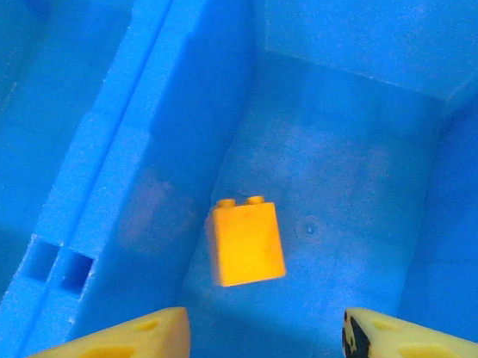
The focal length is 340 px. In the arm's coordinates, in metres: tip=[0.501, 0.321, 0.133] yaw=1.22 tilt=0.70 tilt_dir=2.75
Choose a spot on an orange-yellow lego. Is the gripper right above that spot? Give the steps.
Orange-yellow lego: pixel (245, 242)
Where the gripper would land: (260, 302)
Offset right in the picture: about -0.007 m
Offset up in the picture: about 0.031 m
Picture right, in the arm's axes = (cos(yaw), sin(yaw)) = (cos(1.22), sin(1.22)) = (0.344, 0.939)
Picture up, in the arm's axes = (-sin(yaw), cos(yaw)) = (-0.939, 0.344)
Move = offset right * picture right + offset up * picture up = -0.007 * (0.344, 0.939) + 0.031 * (-0.939, 0.344) = (-0.032, 0.004) m
Target = tip + move = (0.501, 0.321) + (-0.032, 0.004) = (0.469, 0.325) m
Distance to move = sqrt((-0.032)^2 + 0.004^2) = 0.032 m
Lined up (within 0.02 m)? 0.032 >= 0.02, so no
